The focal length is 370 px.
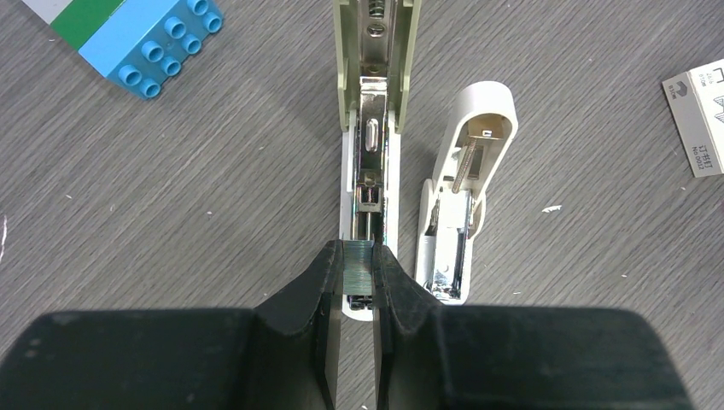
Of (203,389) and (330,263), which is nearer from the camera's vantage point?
(203,389)

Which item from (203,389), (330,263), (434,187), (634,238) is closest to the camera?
(203,389)

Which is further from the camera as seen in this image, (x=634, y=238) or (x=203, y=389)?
(x=634, y=238)

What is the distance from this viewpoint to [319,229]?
195 mm

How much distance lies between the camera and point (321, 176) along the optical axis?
19.7 centimetres

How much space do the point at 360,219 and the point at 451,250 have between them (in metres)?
0.049

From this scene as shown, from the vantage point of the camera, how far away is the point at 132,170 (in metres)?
0.199

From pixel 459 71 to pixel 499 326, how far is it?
0.621ft

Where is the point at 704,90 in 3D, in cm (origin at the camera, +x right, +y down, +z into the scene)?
(16.8, -5.6, 17.9)

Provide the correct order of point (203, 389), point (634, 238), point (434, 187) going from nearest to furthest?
1. point (203, 389)
2. point (434, 187)
3. point (634, 238)

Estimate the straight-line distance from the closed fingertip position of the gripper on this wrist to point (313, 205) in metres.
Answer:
0.055

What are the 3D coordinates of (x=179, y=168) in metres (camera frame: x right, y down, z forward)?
(-0.098, -0.020, 0.198)

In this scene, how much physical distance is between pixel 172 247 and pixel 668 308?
0.861 ft

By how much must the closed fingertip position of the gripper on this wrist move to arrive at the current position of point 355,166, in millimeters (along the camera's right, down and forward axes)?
(0, -36, 15)

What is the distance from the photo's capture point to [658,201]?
0.633 ft

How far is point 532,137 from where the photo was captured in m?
0.196

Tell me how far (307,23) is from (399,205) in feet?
0.366

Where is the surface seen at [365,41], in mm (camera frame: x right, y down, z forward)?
(1, -59, 131)

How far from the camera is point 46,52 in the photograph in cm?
20.3

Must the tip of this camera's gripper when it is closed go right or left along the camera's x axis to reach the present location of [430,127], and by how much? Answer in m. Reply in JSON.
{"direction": "right", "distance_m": 0.040}

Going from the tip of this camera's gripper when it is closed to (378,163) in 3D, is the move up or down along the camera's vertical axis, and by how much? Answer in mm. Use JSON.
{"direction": "up", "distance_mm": 37}

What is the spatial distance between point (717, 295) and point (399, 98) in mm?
196

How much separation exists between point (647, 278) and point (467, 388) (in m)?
0.215

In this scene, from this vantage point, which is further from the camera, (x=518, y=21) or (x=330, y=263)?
(x=518, y=21)

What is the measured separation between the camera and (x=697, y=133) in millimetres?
185

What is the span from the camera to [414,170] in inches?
7.72

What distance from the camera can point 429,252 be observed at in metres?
0.184
